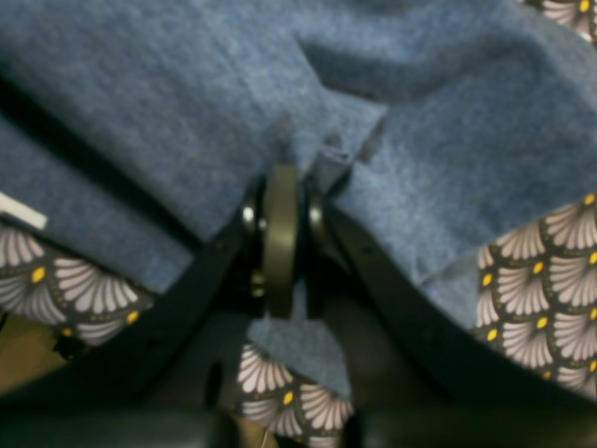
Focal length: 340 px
Depth of the point at (586, 50) from the viewer, in m?
Answer:
0.112 m
Is the point at (477, 312) farther from the camera than the point at (377, 342), or is it the other way around?
Answer:
the point at (477, 312)
Camera-to-point at (393, 285) range, in m?
Answer:
0.070 m
camera distance: the point at (571, 24) less than the point at (586, 51)? Return a boolean.
Answer:
false
Give the depth of the point at (268, 153) relative to the camera. (in m)
Answer:
0.113 m
